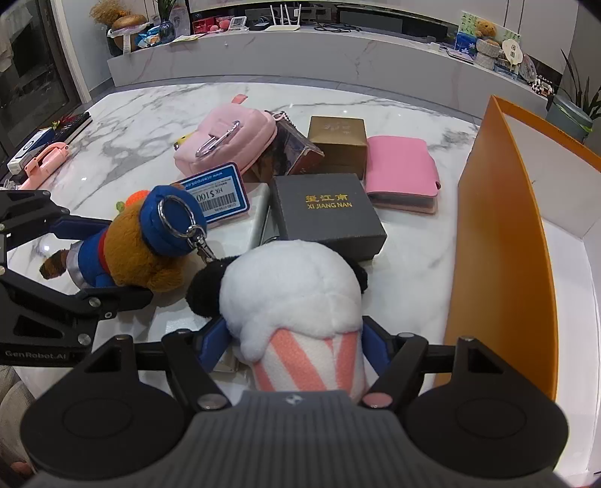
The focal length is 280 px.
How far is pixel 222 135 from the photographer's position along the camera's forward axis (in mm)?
192

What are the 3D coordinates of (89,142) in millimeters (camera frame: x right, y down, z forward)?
(-385, -207, 388)

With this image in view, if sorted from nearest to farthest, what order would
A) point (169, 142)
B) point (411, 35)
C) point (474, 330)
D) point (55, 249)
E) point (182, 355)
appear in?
1. point (182, 355)
2. point (474, 330)
3. point (55, 249)
4. point (169, 142)
5. point (411, 35)

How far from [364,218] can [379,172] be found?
8.0 centimetres

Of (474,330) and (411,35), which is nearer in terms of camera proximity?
(474,330)

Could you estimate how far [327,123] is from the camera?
0.27m

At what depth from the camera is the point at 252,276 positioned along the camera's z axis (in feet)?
0.35

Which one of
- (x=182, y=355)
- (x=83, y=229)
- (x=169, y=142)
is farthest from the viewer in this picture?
(x=169, y=142)

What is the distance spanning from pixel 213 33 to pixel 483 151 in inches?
78.30

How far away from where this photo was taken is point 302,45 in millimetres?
1272

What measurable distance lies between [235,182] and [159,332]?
0.386 ft

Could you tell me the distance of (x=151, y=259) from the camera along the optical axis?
0.14 metres

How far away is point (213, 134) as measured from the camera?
0.20 m

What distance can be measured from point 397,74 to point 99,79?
2.58m

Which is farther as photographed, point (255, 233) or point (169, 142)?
point (169, 142)

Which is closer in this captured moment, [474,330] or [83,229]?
[474,330]

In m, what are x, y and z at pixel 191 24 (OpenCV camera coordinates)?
(-0.791, -1.720, 1.464)

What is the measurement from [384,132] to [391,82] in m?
1.30

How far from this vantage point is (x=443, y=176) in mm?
284

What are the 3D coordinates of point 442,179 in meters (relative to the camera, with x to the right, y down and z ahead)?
(0.166, -0.084, 0.281)

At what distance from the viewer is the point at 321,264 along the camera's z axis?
0.360 feet

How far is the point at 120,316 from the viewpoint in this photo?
7.74 inches

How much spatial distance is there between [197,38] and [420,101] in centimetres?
146.9
